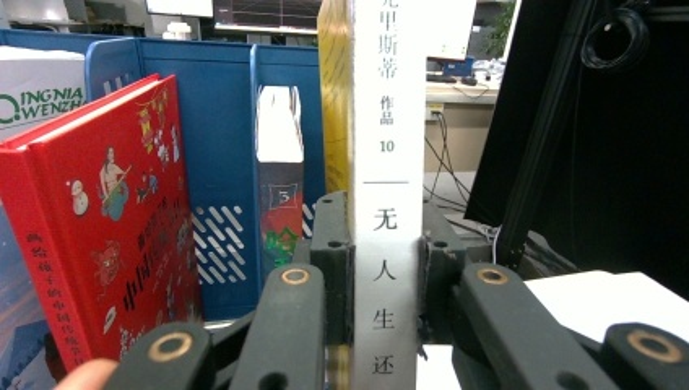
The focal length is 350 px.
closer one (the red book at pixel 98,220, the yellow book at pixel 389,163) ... the yellow book
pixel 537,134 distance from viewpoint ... 131.0 centimetres
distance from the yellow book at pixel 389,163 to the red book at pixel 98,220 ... 13.1 centimetres
